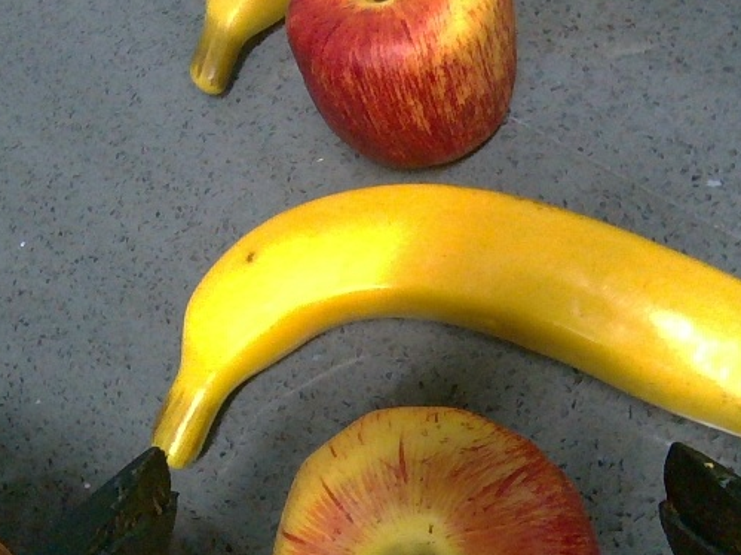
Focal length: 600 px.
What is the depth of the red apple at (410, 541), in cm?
11.2
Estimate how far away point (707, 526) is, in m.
0.085
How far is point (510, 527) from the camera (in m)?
0.104
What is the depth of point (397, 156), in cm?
19.5
